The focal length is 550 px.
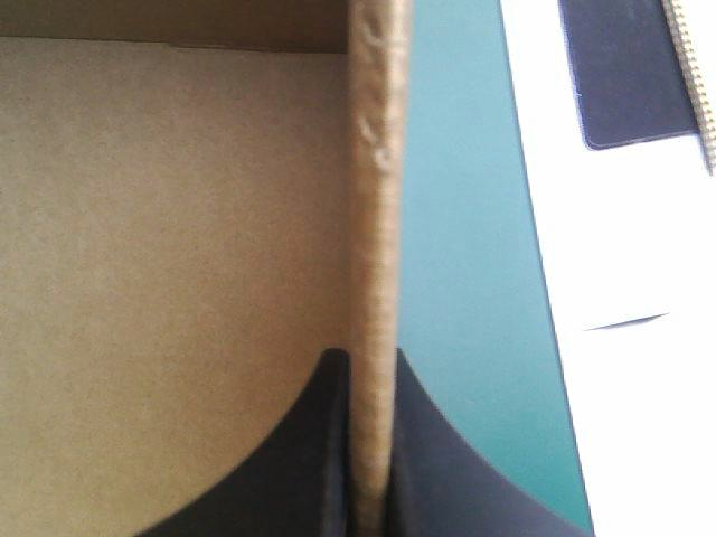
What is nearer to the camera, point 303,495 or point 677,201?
point 303,495

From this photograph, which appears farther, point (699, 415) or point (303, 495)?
point (699, 415)

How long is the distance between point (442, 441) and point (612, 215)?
460 mm

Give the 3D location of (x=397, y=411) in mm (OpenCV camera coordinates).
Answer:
(7, 28, 91)

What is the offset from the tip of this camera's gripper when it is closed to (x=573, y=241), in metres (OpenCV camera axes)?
(0.187, -0.033, 0.360)

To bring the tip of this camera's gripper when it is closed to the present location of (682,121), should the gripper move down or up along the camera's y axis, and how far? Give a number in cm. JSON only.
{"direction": "up", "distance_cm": 14.2}

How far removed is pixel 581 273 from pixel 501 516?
0.454m

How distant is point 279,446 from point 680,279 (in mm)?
505

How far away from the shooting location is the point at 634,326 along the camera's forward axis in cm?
48.0

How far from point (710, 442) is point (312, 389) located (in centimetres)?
51.1

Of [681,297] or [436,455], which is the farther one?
[681,297]

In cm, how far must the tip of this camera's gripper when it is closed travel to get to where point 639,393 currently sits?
43.7

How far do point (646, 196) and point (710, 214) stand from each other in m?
0.063

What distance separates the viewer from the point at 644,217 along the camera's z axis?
0.491 meters

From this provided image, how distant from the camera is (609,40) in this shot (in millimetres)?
504

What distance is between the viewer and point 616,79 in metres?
0.501

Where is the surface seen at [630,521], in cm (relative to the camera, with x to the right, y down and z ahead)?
(22.5, 23.0, 45.9)

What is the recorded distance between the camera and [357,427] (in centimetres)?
8.4

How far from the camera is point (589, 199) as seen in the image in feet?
1.598

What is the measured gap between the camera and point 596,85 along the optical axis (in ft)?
1.632

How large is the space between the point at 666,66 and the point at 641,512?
39.0 centimetres

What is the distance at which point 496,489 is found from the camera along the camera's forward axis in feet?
0.229

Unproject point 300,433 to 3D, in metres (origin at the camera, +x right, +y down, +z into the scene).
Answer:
(-0.008, 0.029, 0.084)

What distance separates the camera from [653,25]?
0.511 m

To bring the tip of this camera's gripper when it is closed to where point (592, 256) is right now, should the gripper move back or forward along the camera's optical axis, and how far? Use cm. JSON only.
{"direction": "forward", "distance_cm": 36.0}
